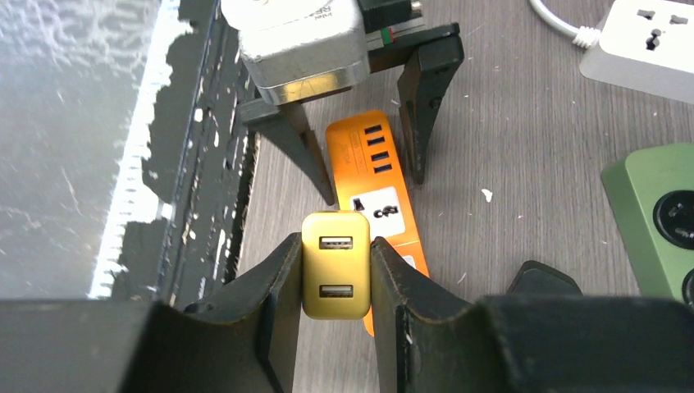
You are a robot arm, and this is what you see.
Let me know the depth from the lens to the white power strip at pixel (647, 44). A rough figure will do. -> 0.24 m
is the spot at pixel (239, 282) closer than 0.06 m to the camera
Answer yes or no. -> no
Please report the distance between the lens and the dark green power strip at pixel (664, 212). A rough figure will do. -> 0.21 m
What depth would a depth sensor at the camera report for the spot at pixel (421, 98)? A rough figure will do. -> 0.20 m
